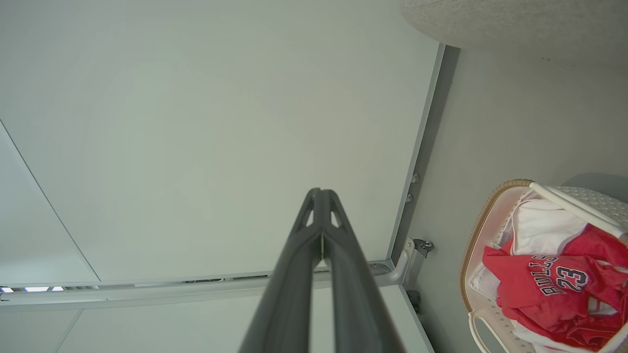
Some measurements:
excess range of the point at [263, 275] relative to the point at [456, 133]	27.0 cm.
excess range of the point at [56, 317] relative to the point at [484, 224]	28.5 cm.
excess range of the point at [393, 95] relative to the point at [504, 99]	15.2 cm.
